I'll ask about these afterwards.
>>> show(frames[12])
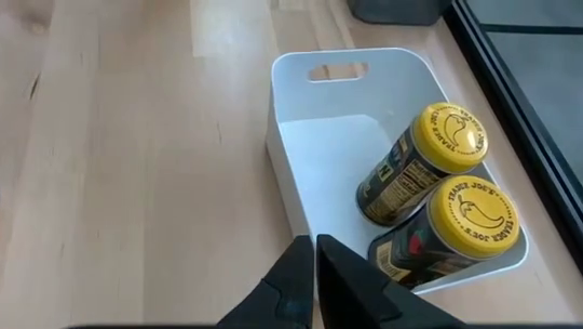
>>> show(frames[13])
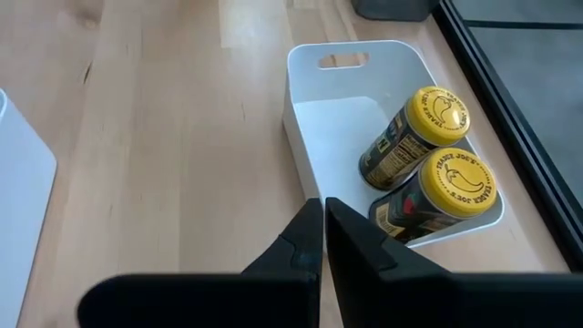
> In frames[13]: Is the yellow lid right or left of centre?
Right.
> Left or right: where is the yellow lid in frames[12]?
Right.
